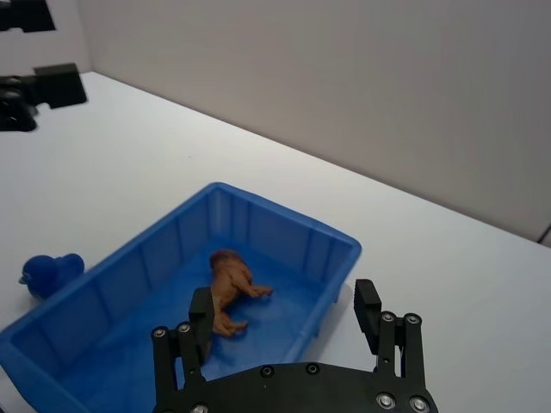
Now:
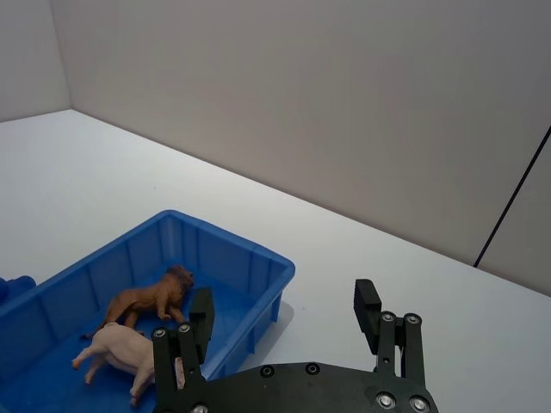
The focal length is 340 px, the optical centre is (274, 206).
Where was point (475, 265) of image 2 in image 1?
[539, 241]
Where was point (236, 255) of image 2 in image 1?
[293, 232]
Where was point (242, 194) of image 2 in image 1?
[282, 164]
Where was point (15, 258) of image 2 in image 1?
[57, 233]
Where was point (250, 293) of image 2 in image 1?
[306, 272]
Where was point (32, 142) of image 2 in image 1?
hidden
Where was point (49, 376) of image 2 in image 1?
[109, 359]
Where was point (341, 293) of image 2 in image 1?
[400, 272]
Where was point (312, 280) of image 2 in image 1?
[367, 258]
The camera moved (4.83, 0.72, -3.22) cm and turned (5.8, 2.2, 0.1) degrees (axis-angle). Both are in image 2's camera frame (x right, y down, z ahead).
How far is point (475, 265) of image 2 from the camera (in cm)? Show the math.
Match in image 1: (539, 241)
Lens distortion: small
Corrected for the turn = (539, 241) rotated by (-5.8, -2.2, -0.1) degrees = (523, 274)
Shift in x = 523 - 475 = 48 px
Pixels from centre = 523 - 274 = 249 px
Depth = (focal length · move right - pixels from centre · move ahead) / shift = (340 · 4.83 - 249 · (-3.22)) / 48 = (1642.2 - (-801.78)) / 48 = 2443.98 / 48 = 50.9 cm
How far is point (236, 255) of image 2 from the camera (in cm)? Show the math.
Match in image 1: (293, 232)
Lens distortion: small
Corrected for the turn = (293, 232) rotated by (-5.8, -2.2, -0.1) degrees = (280, 267)
Shift in x = 280 - 236 = 44 px
Pixels from centre = 280 - 274 = 6 px
Depth = (focal length · move right - pixels from centre · move ahead) / shift = (340 · 4.83 - 6 · (-3.22)) / 44 = (1642.2 - (-19.32)) / 44 = 1661.52 / 44 = 37.8 cm
